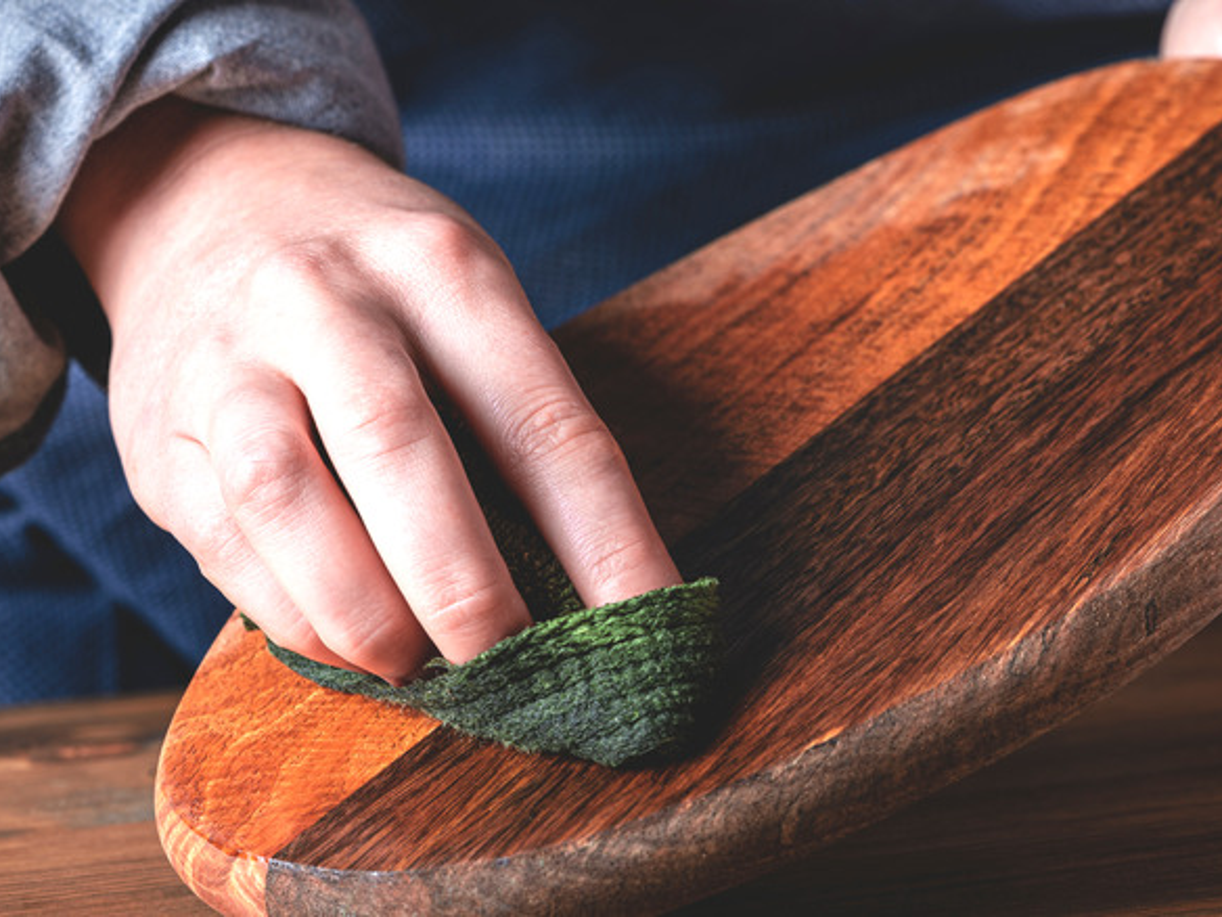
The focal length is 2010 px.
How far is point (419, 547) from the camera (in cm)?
36.4
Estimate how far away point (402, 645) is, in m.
0.37
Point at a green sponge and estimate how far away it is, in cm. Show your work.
Pixel: (572, 679)
Edge pixels: (287, 666), (718, 666)
Apparent span = 718 - 287 = 431 px
Actual span: about 7.7 cm
Distance = focal length * actual span / apparent span = 2010 * 7.7 / 431 = 35.9 cm
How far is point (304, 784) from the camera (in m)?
0.37
